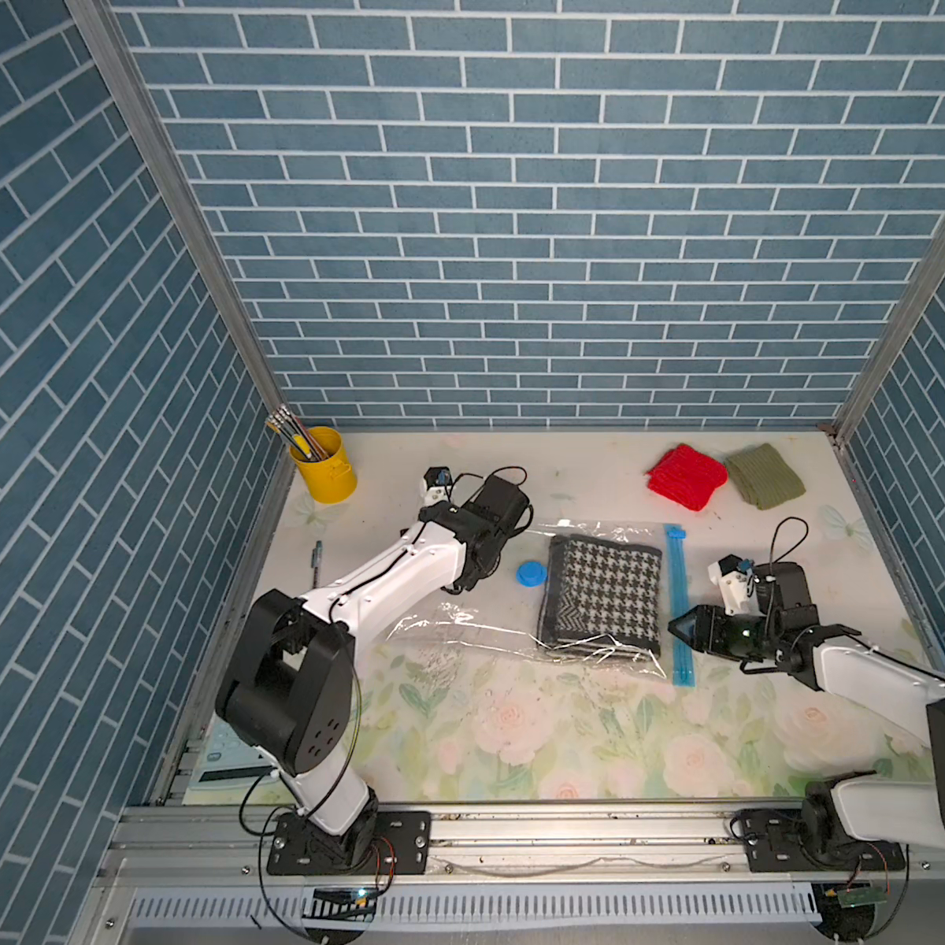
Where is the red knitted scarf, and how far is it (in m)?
(687, 476), 1.101 m
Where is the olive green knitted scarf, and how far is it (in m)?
(761, 473), 1.101 m
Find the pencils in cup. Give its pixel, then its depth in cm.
(285, 421), 101.8 cm
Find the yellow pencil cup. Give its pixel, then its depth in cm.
(331, 480), 107.0 cm
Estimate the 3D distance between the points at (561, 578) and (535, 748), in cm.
26.2
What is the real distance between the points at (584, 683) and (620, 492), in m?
0.387
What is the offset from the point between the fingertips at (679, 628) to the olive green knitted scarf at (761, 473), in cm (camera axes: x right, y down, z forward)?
20.0, -24.5, 19.4
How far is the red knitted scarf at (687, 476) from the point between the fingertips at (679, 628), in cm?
31.4
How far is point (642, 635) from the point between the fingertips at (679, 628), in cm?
6.1
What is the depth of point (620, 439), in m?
1.233
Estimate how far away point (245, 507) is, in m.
1.096
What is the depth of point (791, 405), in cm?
122.6
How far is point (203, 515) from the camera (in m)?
0.955
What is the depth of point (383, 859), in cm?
73.1
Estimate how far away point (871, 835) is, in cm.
60.0
